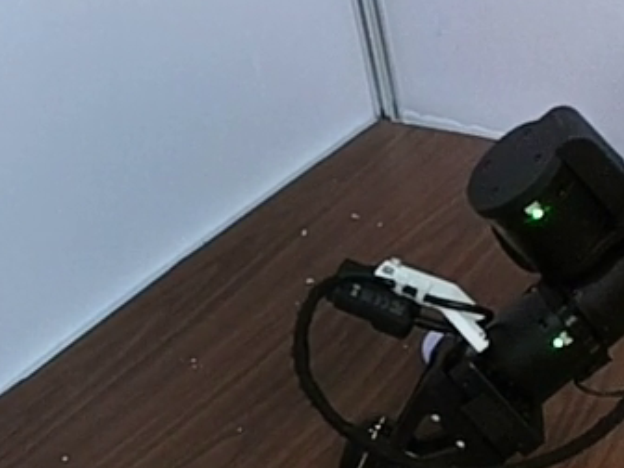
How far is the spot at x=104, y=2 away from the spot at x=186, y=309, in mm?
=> 322 millimetres.
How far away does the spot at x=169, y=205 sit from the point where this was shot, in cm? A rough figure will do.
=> 69 centimetres.
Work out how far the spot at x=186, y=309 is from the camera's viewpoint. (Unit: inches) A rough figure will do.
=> 24 inches.
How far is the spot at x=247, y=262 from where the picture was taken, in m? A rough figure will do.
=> 0.65 metres.
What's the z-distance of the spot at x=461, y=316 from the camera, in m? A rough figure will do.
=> 0.33 metres.
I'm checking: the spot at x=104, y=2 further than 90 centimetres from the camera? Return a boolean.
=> False
